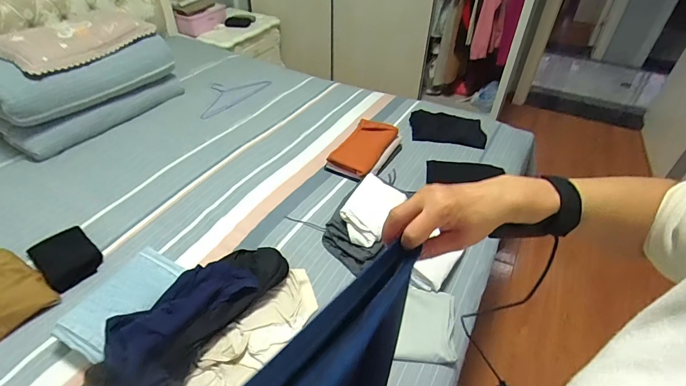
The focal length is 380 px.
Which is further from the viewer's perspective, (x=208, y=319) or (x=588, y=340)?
(x=588, y=340)

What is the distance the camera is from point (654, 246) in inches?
14.50

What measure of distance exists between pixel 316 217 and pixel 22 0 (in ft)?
5.310

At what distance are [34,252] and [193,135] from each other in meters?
0.922

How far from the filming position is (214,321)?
85.4 centimetres

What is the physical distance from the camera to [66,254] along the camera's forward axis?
1.082 meters

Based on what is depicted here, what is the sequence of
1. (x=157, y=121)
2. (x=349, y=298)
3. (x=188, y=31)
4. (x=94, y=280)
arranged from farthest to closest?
1. (x=188, y=31)
2. (x=157, y=121)
3. (x=94, y=280)
4. (x=349, y=298)

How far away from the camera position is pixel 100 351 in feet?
2.593

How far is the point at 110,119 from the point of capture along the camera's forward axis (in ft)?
5.191

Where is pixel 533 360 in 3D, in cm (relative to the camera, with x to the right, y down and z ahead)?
(72.6, 63.6, 144.7)

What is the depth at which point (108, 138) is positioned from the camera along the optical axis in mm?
1582

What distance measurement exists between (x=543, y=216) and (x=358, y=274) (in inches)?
28.77

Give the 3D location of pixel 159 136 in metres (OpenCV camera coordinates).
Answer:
(-0.853, -0.260, 1.767)

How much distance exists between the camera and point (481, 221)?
0.346 meters

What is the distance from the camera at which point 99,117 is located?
5.039ft

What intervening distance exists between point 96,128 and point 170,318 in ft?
3.536

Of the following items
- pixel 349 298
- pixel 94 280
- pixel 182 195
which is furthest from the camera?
pixel 182 195

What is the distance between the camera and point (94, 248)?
3.598 ft

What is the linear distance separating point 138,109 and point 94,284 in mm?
926

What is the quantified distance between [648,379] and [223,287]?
0.832 m

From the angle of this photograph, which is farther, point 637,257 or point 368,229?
point 637,257

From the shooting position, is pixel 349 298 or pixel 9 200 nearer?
pixel 349 298

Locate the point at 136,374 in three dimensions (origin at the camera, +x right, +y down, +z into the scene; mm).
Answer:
(-412, 363, 760)
